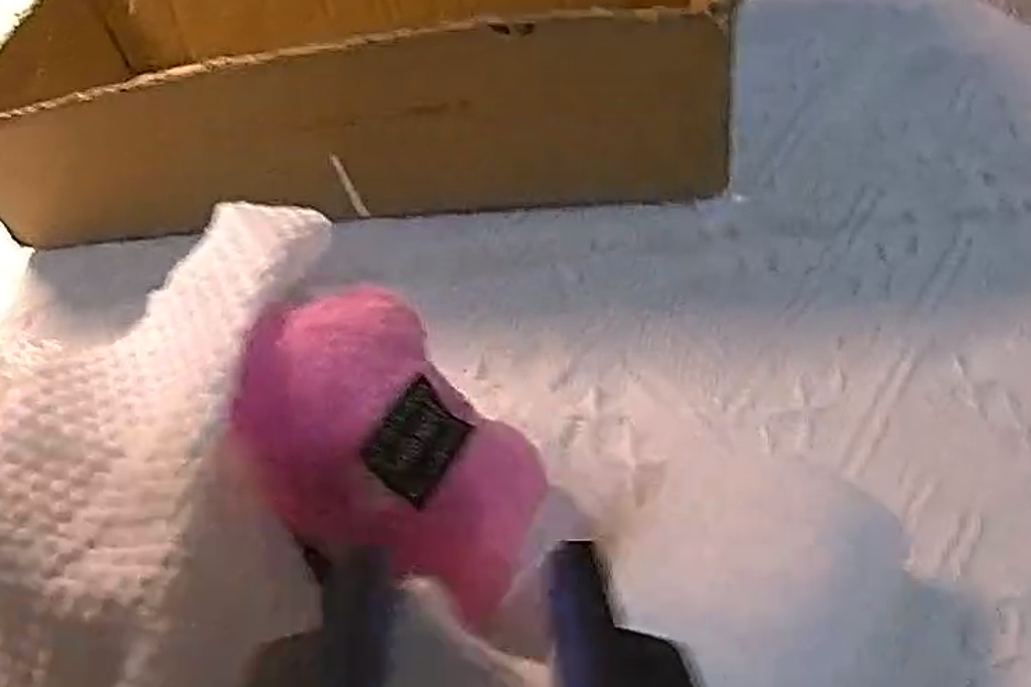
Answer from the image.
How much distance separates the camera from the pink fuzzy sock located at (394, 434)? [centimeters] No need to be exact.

It's roughly 16 centimeters from the lens.

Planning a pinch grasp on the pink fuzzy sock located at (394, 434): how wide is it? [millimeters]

43 millimeters

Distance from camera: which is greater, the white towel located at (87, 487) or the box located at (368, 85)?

Farther: the box

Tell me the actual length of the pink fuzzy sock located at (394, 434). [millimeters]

close to 73 millimeters

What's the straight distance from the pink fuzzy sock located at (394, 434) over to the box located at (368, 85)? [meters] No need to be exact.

Just about 0.10 meters.

